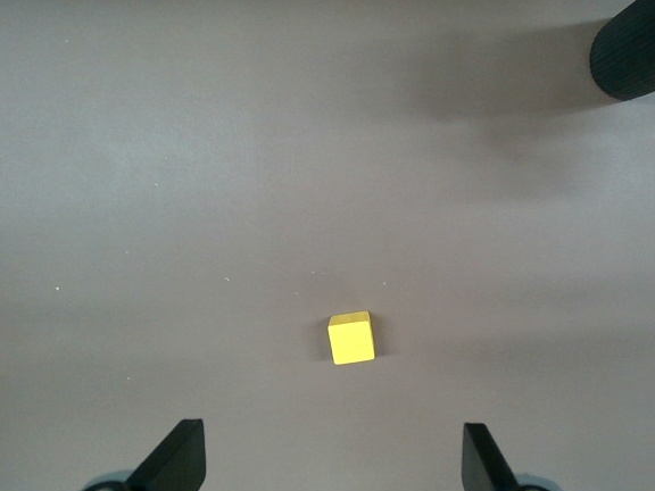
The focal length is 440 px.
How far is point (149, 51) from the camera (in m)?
0.514
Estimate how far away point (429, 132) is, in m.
0.529
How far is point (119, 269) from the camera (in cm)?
55.9
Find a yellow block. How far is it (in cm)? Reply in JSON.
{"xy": [349, 329], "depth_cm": 52.2}
